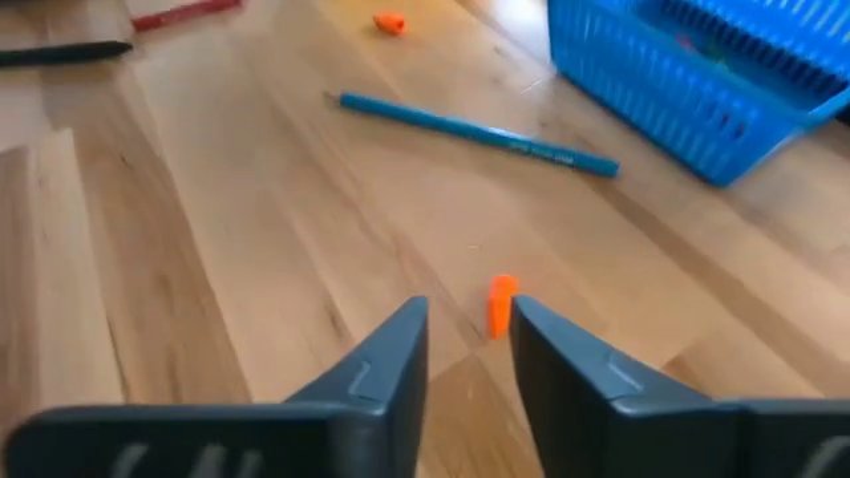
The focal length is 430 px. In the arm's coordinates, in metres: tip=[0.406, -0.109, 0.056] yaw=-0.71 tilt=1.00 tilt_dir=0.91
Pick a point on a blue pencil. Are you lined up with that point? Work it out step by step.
Blue pencil: at (494, 137)
Spot straight below the gripper: (474, 390)
Gap right in the image ≈ 0.017 m
Gap up in the image ≈ 0.129 m
Image right, in the arm's axes = (cos(yaw), sin(yaw)) = (cos(-0.71), sin(-0.71)) = (0.758, -0.652)
Image up, in the arm's axes = (-sin(yaw), cos(yaw)) = (0.652, 0.758)
Move = gap right * image right + gap up * image up = 0.017 * (0.758, -0.652) + 0.129 * (0.652, 0.758) = (0.097, 0.087) m
Goal = tip + move = (0.406, -0.109) + (0.097, 0.087) = (0.503, -0.022) m
Length of the move = sqrt(0.097^2 + 0.087^2) = 0.130 m
Lined up (within 0.02 m)? 0.130 >= 0.02, so no
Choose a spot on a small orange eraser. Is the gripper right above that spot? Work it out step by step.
Small orange eraser: at (506, 283)
Spot straight below the gripper: (474, 390)
Gap right in the image ≈ 0.015 m
Gap up in the image ≈ 0.044 m
Image right, in the arm's axes = (cos(yaw), sin(yaw)) = (cos(-0.71), sin(-0.71)) = (0.758, -0.652)
Image up, in the arm's axes = (-sin(yaw), cos(yaw)) = (0.652, 0.758)
Move = gap right * image right + gap up * image up = 0.015 * (0.758, -0.652) + 0.044 * (0.652, 0.758) = (0.040, 0.024) m
Goal = tip + move = (0.406, -0.109) + (0.040, 0.024) = (0.446, -0.085) m
Length of the move = sqrt(0.040^2 + 0.024^2) = 0.047 m
Lined up (within 0.02 m)? 0.047 >= 0.02, so no
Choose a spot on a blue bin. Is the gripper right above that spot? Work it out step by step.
Blue bin: at (719, 72)
Spot straight below the gripper: (474, 390)
Gap right in the image ≈ 0.105 m
Gap up in the image ≈ 0.108 m
Image right, in the arm's axes = (cos(yaw), sin(yaw)) = (cos(-0.71), sin(-0.71)) = (0.758, -0.652)
Image up, in the arm's axes = (-sin(yaw), cos(yaw)) = (0.652, 0.758)
Move = gap right * image right + gap up * image up = 0.105 * (0.758, -0.652) + 0.108 * (0.652, 0.758) = (0.150, 0.013) m
Goal = tip + move = (0.406, -0.109) + (0.150, 0.013) = (0.556, -0.096) m
Length of the move = sqrt(0.150^2 + 0.013^2) = 0.151 m
Lined up (within 0.02 m)? 0.151 >= 0.02, so no
